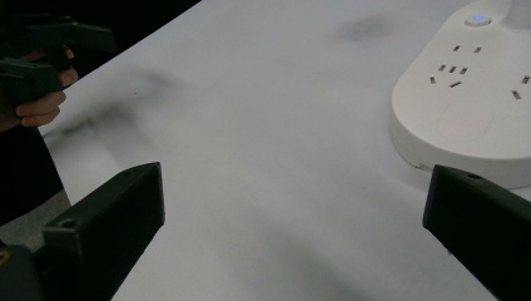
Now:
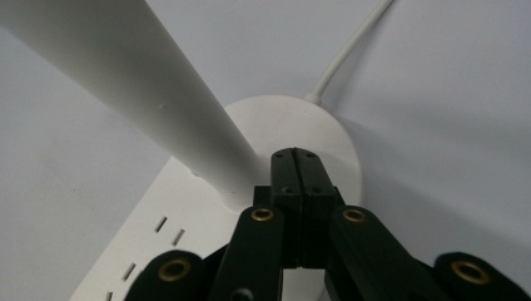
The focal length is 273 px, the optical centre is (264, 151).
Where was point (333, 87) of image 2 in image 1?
out of view
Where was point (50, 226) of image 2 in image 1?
[305, 89]
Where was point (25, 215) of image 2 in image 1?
[276, 87]
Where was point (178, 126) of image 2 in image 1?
out of view
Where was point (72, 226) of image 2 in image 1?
[326, 87]
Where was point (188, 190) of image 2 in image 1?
[474, 29]
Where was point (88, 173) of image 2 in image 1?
[327, 63]
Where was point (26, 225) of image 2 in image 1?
[280, 91]
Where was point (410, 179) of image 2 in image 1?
out of view
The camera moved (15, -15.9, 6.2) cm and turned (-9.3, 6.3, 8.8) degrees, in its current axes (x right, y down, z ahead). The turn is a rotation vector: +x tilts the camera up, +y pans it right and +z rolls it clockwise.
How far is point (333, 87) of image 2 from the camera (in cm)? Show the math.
Match in image 1: out of view, so can't triangulate
Estimated depth ≈ 16.6 cm
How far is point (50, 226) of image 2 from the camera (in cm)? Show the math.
Match in image 1: (305, 89)
Lens distortion: small
Without the rotation = (305, 89) rotated by (9.3, -6.3, -8.8) degrees = (262, 37)
Disparity in x = 262 − 50 = 212 px
Pixels from centre = 262 − 264 = -2 px
Depth = (focal length × move right − pixels from centre × move ahead) ÷ disparity = (273 × 15 − (-2) × 6.2) ÷ 212 = (4095 − (-12.4)) ÷ 212 = 4107.4 ÷ 212 = 19.4 cm
